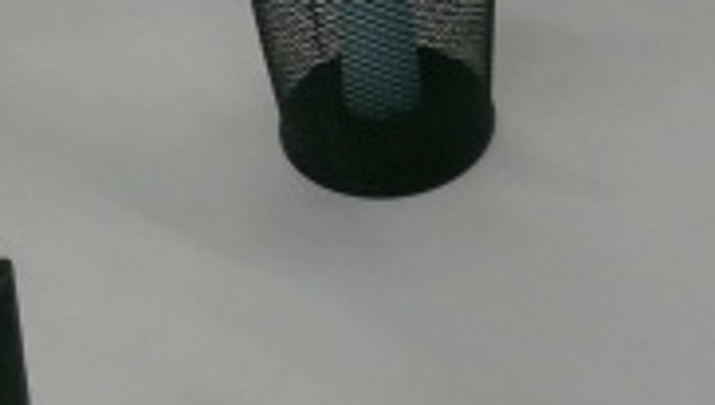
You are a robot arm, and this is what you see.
**Question:** the depth at the surface at column 359, row 316, in millimetres? A rough figure will do. Write numbers in words.
**Answer:** two hundred seventy-three millimetres

**Question:** Verify: the surface at column 536, row 336 has smaller depth from the camera than the surface at column 76, row 230. True or false?
**Answer:** true

**Question:** What's the camera's distance to the surface at column 108, row 237, in millimetres? A rough figure will do. Write numbers in words.
**Answer:** three hundred five millimetres

